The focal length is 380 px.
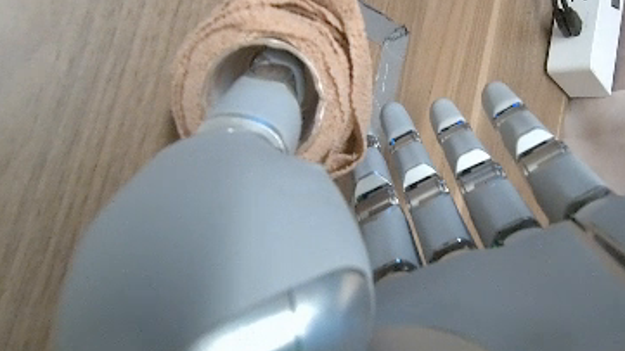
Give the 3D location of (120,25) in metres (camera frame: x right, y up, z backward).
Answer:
(-0.071, 0.053, -0.165)

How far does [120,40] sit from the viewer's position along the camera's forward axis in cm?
16.5

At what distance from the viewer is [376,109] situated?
0.234 meters

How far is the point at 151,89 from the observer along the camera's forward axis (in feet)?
0.566

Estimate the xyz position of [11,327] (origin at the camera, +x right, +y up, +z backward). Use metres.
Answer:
(-0.098, -0.047, -0.159)

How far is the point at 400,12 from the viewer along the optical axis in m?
0.241

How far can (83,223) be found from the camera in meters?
0.166

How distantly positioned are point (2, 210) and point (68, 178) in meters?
0.019

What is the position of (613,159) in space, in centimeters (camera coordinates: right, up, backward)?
(30.8, 1.3, -34.0)

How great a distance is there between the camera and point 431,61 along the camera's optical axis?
0.261 meters

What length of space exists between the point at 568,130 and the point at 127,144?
16.60 inches

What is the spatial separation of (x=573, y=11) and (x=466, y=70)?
13.9 cm

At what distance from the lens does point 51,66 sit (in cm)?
15.6

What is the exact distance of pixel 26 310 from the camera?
0.160 m

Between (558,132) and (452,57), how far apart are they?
0.683 feet

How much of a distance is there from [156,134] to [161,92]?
0.052 ft

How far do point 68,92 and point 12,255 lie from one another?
54 mm

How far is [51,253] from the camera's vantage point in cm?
16.2
